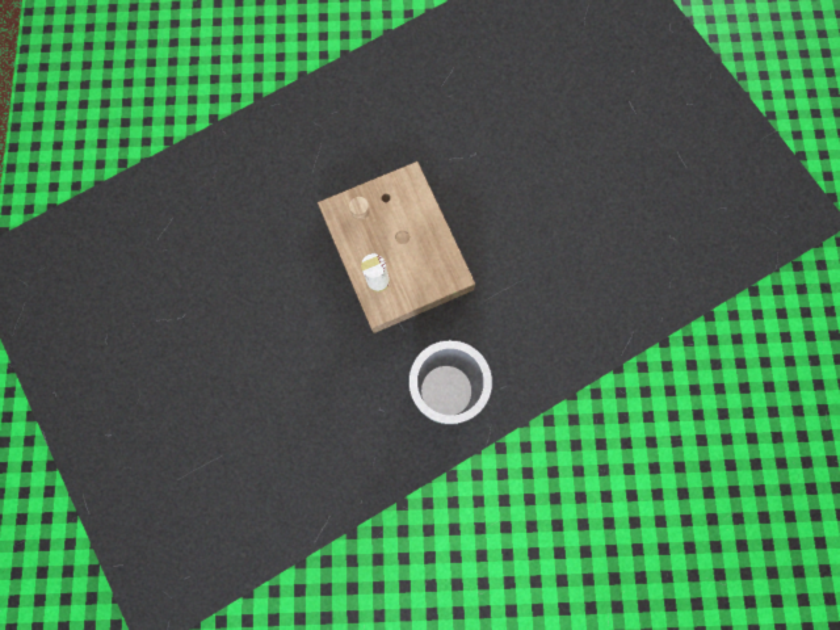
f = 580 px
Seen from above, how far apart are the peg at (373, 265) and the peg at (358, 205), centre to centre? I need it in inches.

2.1

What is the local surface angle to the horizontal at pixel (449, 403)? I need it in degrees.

0

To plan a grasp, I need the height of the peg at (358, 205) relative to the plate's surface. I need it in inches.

0.4

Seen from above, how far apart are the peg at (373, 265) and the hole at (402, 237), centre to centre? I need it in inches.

1.5

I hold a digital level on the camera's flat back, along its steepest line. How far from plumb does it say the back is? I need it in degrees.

78

